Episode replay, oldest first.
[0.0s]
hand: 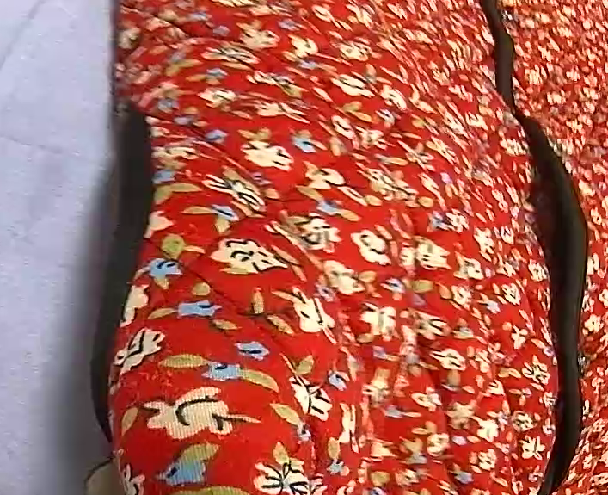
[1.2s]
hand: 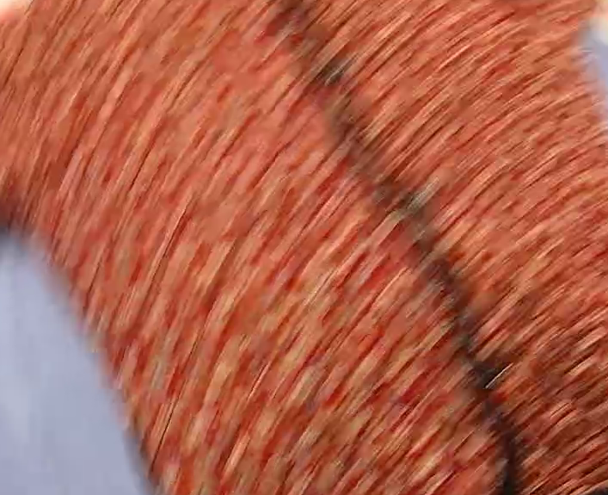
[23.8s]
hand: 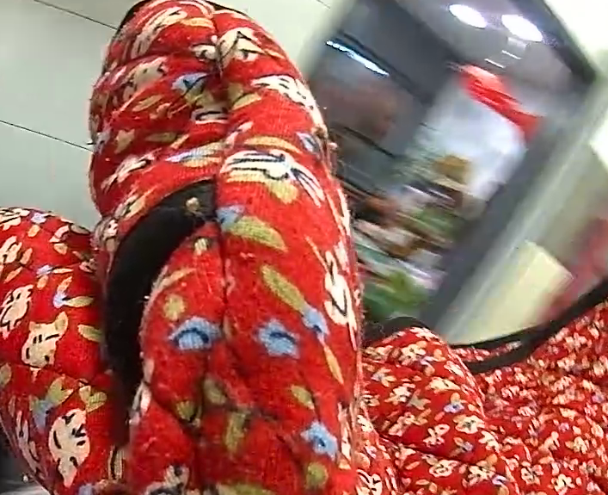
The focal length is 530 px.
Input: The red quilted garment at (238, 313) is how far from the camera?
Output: 2.7in.
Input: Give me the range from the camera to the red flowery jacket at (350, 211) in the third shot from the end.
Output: 6.7in.
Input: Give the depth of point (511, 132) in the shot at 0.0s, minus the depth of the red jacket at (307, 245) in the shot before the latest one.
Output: -2.2in.
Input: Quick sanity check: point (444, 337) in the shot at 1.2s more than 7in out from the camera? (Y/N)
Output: Y.
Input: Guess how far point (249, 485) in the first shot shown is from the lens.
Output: 3.3in.
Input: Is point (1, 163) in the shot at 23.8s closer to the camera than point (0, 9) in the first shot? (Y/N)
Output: N.
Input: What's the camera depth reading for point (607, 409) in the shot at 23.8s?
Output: 8.8in.
